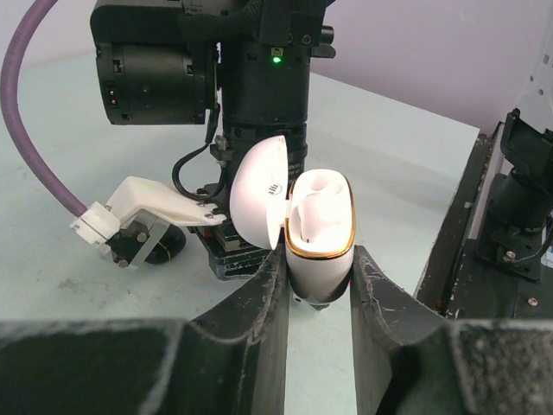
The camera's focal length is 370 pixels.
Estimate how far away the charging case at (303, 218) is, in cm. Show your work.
Real size ≈ 5.0 cm
Endpoints: (245, 156), (350, 267)
Size in the image = √((350 - 245)² + (267 - 156)²) = 153 px
Depth = focal length × real size / size in the image = 370 × 5.0 / 153 = 12.1 cm
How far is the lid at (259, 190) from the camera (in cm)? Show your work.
Real size ≈ 1.8 cm
Endpoints: (231, 188), (286, 193)
Size in the image = √((286 - 231)² + (193 - 188)²) = 55 px
Depth = focal length × real size / size in the image = 370 × 1.8 / 55 = 12.1 cm
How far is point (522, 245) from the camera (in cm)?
42.4
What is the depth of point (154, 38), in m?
0.20
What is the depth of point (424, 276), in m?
0.39
